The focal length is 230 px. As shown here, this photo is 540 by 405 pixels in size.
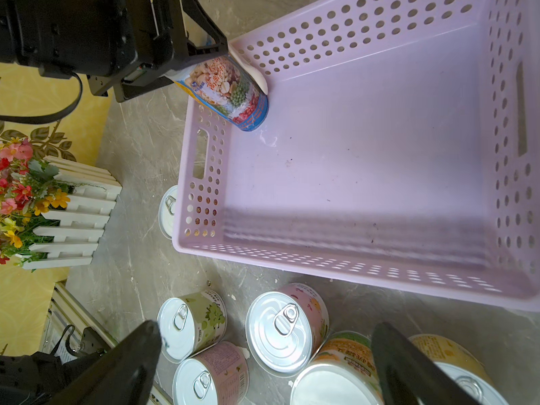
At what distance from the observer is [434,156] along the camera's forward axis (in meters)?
0.244

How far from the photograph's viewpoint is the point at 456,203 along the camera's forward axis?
0.230 metres

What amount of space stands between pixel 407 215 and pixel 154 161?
0.460 m

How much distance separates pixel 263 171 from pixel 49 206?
433mm

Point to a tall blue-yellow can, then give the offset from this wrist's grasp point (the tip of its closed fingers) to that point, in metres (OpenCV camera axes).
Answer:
(231, 94), offset (-0.045, -0.178, 0.191)

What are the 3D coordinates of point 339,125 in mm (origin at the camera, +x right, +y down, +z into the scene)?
(88, -92, 295)

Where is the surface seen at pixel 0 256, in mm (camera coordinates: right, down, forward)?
(-491, 91, 392)

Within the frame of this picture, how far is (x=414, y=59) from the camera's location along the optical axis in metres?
0.265

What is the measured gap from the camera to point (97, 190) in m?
0.477

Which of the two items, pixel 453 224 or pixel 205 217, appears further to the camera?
pixel 205 217

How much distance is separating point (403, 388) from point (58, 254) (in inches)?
25.53

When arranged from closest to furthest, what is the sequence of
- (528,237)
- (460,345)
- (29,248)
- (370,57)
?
(528,237)
(460,345)
(370,57)
(29,248)

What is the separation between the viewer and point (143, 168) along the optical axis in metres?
0.487

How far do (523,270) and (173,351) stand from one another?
0.358m

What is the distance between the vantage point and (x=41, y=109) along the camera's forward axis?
0.508 metres

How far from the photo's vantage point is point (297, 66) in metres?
0.312

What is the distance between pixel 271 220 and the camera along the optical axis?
0.321m

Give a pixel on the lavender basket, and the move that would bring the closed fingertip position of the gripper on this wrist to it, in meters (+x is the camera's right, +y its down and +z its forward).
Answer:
[351, 277], offset (0.070, 0.007, 0.095)

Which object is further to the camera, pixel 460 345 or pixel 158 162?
pixel 158 162
